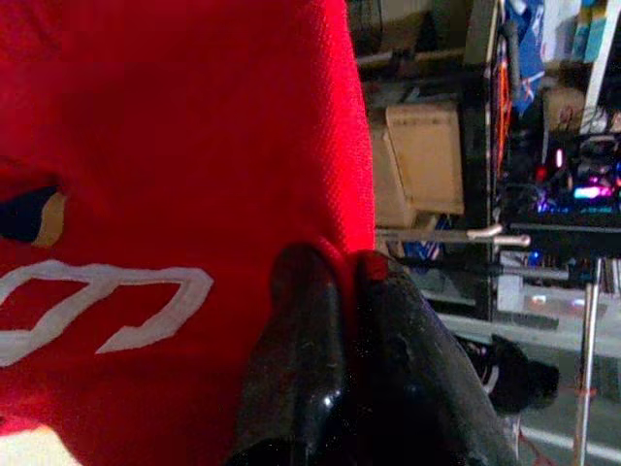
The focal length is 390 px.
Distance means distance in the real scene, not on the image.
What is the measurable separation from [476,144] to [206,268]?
3.616ft

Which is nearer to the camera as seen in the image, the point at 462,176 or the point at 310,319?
the point at 310,319

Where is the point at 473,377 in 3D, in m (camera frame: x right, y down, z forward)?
(0.026, 0.023, 0.062)

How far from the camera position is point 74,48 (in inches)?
6.57

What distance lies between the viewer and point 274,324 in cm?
6.5

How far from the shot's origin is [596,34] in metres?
1.201

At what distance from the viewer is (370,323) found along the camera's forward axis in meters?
0.066

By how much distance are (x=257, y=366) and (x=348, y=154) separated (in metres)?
0.052

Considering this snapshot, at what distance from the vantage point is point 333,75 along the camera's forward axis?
0.310ft

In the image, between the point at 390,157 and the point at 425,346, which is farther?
the point at 390,157

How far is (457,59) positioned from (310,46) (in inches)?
41.30

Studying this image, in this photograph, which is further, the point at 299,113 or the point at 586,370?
the point at 586,370

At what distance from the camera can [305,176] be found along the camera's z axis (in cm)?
9.3

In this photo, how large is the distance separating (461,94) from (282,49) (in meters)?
1.006

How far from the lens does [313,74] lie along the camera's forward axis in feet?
0.318

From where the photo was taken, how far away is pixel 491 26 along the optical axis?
3.180ft

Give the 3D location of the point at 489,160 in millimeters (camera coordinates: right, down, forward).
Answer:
(504, -194, 1099)

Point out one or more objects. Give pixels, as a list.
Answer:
- red cloth (175,147)
